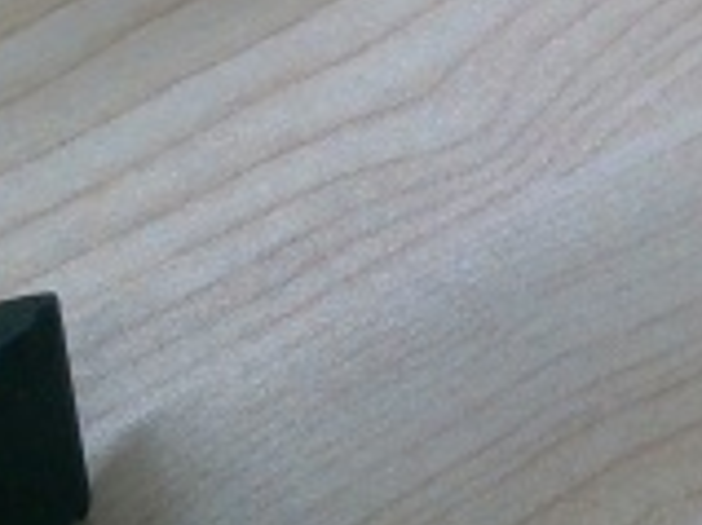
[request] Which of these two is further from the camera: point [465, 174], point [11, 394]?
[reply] point [465, 174]
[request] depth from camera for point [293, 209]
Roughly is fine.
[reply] 0.12 m
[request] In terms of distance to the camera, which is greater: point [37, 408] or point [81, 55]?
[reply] point [81, 55]
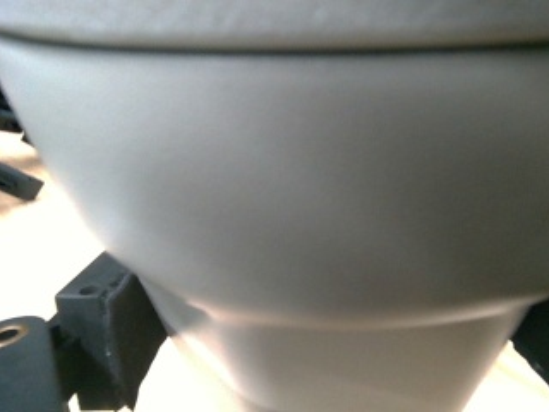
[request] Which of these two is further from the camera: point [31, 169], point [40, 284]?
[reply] point [31, 169]
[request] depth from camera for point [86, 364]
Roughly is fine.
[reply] 0.07 m
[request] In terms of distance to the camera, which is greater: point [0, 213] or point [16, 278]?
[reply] point [0, 213]
